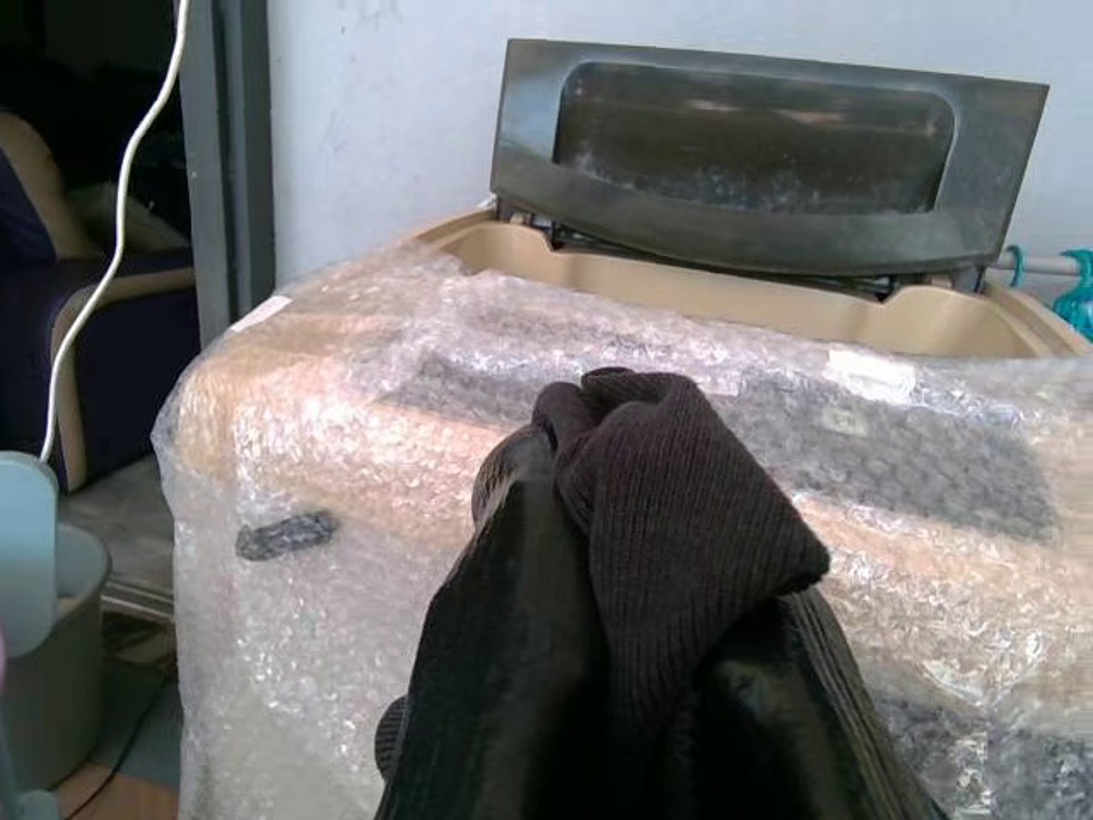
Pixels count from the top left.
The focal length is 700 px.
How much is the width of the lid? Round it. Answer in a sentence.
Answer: I'd put it at 16 centimetres.
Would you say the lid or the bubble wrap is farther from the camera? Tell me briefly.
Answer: The lid, by depth.
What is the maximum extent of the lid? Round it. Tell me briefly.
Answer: About 42 centimetres.
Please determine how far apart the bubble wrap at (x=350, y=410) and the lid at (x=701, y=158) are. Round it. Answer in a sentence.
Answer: My estimate is 40 centimetres.
